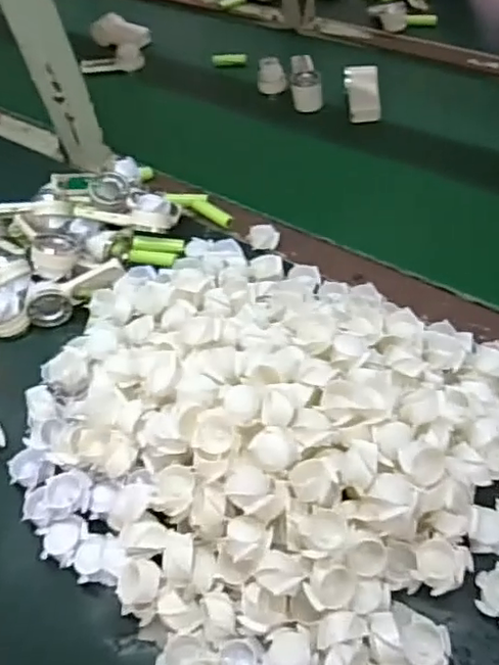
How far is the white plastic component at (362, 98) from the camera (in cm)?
82.3
